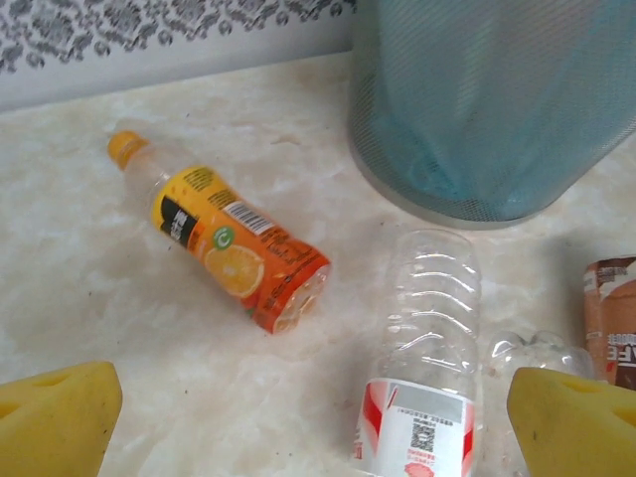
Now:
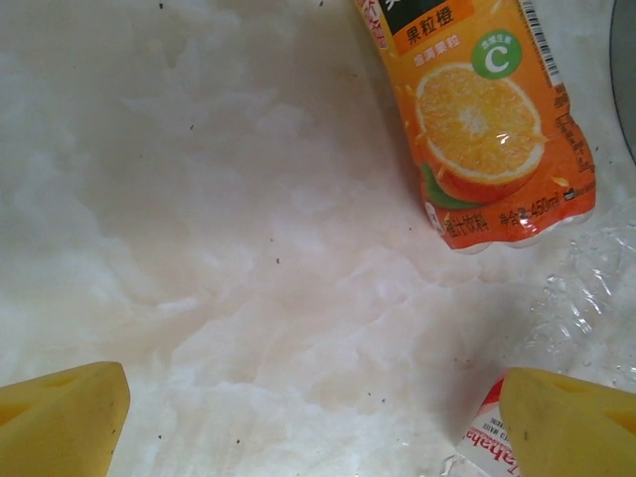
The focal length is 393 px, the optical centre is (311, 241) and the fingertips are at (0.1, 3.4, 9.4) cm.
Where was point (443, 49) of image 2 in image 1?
[203, 247]
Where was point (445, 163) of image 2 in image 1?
[236, 294]
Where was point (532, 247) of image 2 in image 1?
[360, 305]
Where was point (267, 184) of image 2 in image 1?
[167, 352]
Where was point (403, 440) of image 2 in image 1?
out of view
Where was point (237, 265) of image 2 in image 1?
[163, 405]
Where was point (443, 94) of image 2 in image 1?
[214, 265]
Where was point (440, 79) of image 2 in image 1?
[209, 260]
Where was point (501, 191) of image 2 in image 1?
[255, 295]
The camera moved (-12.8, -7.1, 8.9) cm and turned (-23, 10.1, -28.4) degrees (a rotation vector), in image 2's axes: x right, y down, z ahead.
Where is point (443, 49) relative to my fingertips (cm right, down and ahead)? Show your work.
Match in image 1: (203, 247)
Lens distortion: small
Without the rotation = (203, 247) rotated by (23, -10.1, 28.4) degrees = (165, -2)
Shift in x = 165 - 443 = -278 px
Pixels from centre = 165 - 311 = -146 px
Depth = (focal length * move right - pixels from centre * move ahead) / shift = (393 * (-12.8) - (-146) * 8.9) / (-278) = (-5030.4 - (-1299.4)) / (-278) = -3731 / (-278) = 13.4 cm
Right of the camera: about 4.6 cm
Down from the camera: about -6.7 cm
From the fingertips = (right, down, depth) - fingertips = (4.6, -6.7, 13.4) - (0.1, 3.4, 9.4) = (4.5, -10.1, 4.0) cm
Between the fingers? no
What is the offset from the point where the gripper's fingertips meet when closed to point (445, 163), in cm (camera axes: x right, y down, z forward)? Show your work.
Match in image 1: (236, 294)
Lens distortion: small
Without the rotation = (236, 294) rotated by (23, -10.1, 28.4) degrees = (180, 72)
Shift in x = 180 - 445 = -265 px
Pixels from centre = 180 - 311 = -131 px
Depth = (focal length * move right - pixels from centre * move ahead) / shift = (393 * (-12.8) - (-131) * 8.9) / (-265) = (-5030.4 - (-1165.9)) / (-265) = -3864.5 / (-265) = 14.6 cm
Right of the camera = (x - centre x) * depth / focal length = (445 - 311) * 14.6 / 393 = 5.0 cm
Down from the camera = (y - centre y) * depth / focal length = (163 - 241) * 14.6 / 393 = -2.9 cm
From the fingertips = (right, down, depth) - fingertips = (5.0, -2.9, 14.6) - (0.1, 3.4, 9.4) = (4.9, -6.3, 5.2) cm
Between the fingers? no
